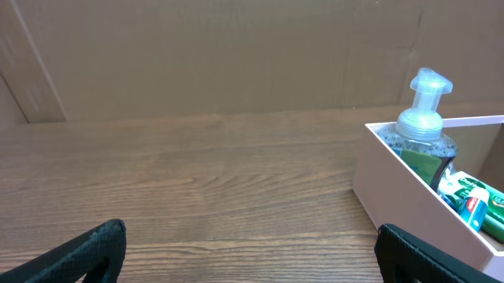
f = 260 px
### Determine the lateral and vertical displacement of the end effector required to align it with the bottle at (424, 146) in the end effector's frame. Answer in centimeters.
Right: 18cm, down: 5cm

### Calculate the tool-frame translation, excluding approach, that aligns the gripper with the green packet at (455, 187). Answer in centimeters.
Right: 26cm, down: 12cm

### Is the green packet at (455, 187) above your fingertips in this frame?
Yes

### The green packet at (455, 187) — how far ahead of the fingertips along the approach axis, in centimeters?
19cm

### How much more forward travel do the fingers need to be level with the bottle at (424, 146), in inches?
7in

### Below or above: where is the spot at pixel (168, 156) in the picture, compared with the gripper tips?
Above

